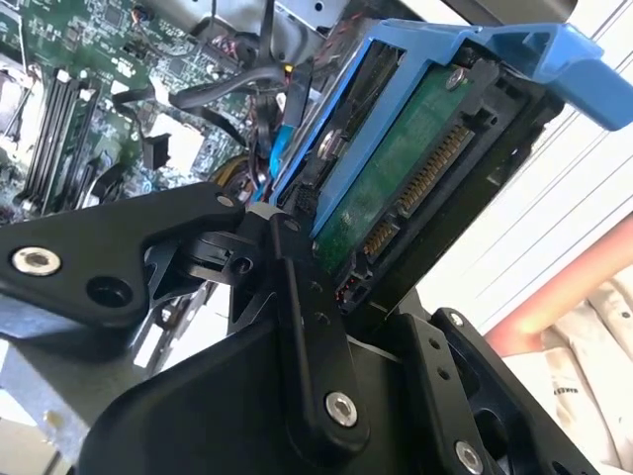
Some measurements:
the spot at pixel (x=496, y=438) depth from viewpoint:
9.4 cm
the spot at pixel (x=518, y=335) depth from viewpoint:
57.3 cm
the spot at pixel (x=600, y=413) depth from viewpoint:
59.5 cm
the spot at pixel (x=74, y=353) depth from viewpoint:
6.4 cm
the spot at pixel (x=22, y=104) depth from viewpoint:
34.7 cm
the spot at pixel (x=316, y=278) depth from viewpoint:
9.4 cm
